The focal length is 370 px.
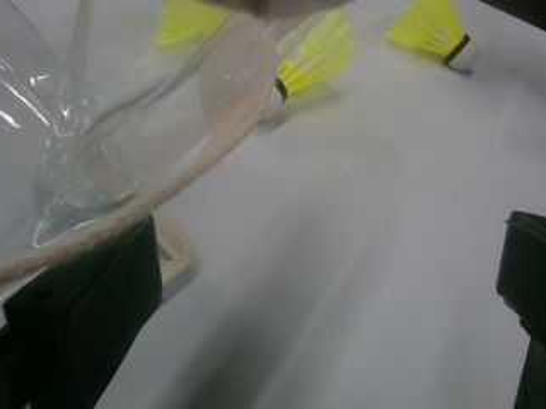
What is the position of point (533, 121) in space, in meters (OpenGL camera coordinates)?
(0.224, 0.071, -0.306)

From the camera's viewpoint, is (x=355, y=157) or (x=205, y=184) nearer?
(x=205, y=184)

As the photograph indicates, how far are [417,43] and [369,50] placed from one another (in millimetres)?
50

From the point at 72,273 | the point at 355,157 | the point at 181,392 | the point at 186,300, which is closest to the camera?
the point at 72,273

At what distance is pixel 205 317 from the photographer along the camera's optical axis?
151mm

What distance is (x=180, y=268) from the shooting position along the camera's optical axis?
0.498 ft

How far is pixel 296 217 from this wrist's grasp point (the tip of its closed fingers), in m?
0.079

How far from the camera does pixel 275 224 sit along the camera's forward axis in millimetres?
187

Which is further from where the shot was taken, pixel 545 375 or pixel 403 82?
pixel 403 82

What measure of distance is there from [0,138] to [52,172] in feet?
0.117

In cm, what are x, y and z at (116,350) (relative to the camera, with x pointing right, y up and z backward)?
(-3.0, -2.8, -7.3)

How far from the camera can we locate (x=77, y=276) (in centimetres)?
6.7

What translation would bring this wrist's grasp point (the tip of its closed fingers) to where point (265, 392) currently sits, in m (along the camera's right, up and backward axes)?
(-0.018, -0.062, -0.024)

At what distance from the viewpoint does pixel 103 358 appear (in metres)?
0.069

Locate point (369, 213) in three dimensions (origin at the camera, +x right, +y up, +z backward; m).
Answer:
(0.054, -0.005, -0.203)

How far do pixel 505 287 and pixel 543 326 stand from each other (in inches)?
0.46

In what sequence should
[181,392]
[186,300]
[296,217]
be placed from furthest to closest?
[296,217]
[186,300]
[181,392]

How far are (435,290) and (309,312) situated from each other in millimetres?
68

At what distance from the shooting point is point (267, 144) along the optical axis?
22.3 centimetres

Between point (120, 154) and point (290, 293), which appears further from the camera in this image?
point (120, 154)

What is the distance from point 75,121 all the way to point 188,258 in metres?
0.110

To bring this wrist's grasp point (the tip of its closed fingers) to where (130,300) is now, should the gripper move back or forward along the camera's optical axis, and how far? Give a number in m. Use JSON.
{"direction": "back", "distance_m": 0.036}

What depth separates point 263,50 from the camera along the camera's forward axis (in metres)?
0.088

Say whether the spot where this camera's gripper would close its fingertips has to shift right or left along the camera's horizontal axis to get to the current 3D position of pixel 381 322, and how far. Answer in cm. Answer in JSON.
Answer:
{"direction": "right", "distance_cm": 3.3}

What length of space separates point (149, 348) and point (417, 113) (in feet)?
0.789

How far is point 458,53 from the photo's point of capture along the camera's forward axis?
0.320 metres

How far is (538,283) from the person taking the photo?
0.243 ft
